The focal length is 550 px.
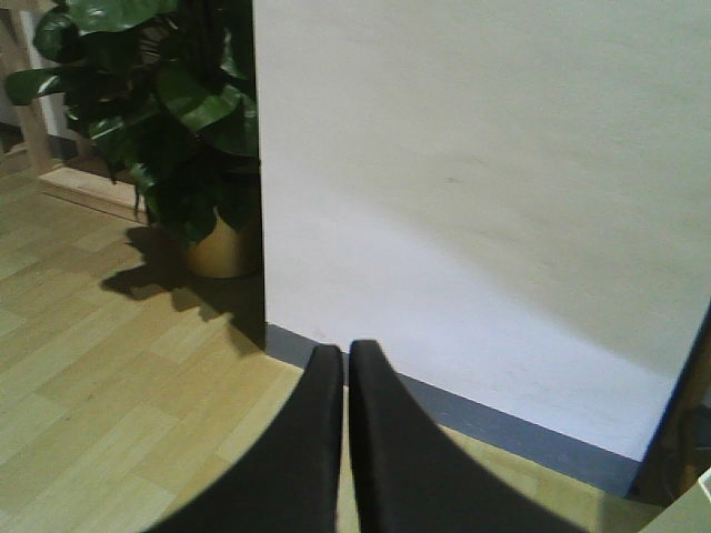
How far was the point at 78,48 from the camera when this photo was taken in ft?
4.670

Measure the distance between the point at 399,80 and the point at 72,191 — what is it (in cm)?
172.1

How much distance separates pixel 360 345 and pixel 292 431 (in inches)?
1.37

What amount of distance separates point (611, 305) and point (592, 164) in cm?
27.0

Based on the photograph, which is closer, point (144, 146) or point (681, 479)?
point (681, 479)

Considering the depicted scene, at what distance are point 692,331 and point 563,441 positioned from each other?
15.11 inches

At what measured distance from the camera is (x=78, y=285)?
5.773ft

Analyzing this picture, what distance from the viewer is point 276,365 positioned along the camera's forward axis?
147.7 cm

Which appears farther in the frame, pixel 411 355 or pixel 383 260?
pixel 411 355

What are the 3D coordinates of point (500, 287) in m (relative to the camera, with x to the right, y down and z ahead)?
(0.310, 0.087, 1.087)

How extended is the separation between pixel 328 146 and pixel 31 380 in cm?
96.8

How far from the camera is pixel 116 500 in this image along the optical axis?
111.2 centimetres

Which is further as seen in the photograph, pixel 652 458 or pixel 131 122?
pixel 131 122

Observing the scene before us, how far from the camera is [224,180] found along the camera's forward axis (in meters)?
1.537

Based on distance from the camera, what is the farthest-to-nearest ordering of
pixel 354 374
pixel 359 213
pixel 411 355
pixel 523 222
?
pixel 411 355 → pixel 359 213 → pixel 523 222 → pixel 354 374

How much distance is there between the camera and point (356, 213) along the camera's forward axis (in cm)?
116.7

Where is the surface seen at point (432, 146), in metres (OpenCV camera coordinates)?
(0.166, -0.180, 1.020)

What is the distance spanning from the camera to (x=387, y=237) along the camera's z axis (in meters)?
1.158

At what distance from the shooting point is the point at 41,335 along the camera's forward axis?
5.061 ft

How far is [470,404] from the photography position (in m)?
1.261

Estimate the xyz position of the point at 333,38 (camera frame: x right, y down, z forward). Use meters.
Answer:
(-0.018, -0.377, 1.012)

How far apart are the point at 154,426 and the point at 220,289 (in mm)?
565

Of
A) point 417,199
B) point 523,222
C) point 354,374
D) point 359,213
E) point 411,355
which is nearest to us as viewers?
point 354,374
